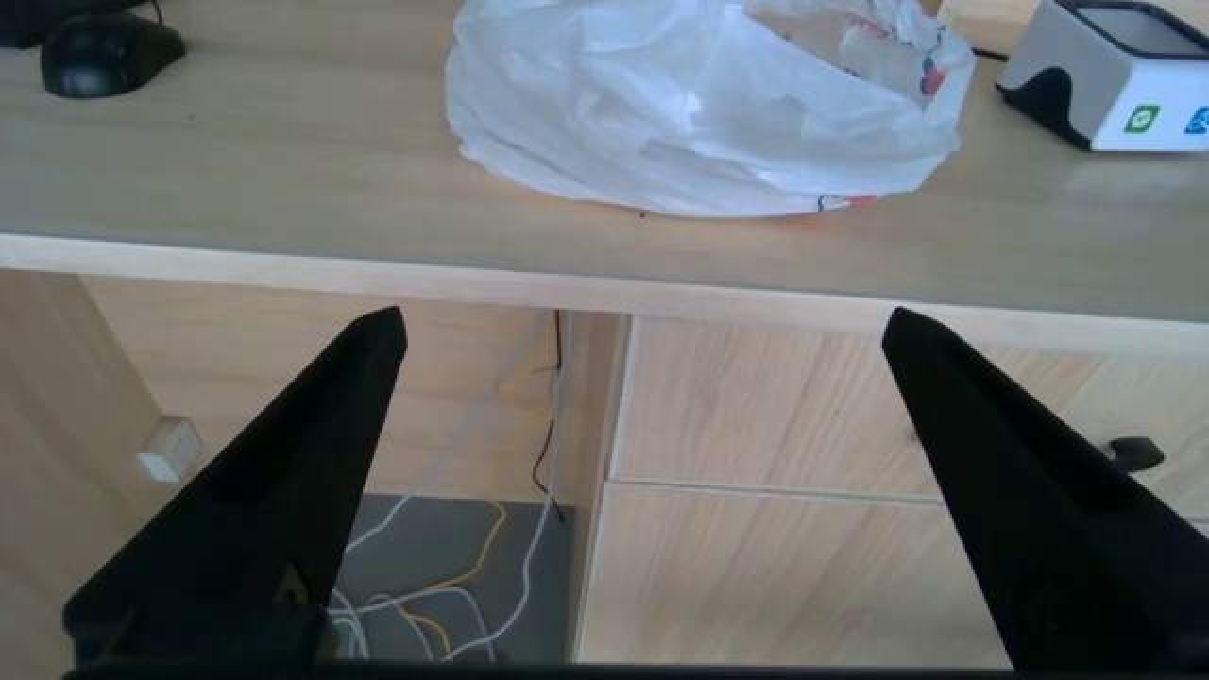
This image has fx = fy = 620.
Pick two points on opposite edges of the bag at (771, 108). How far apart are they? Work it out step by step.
Real span ≈ 26.3 cm
Edges: (448, 108), (960, 108)
Span in the image = 960 - 448 = 512 px
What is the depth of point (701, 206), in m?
0.284
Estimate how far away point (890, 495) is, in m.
0.379
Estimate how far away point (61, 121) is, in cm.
34.2
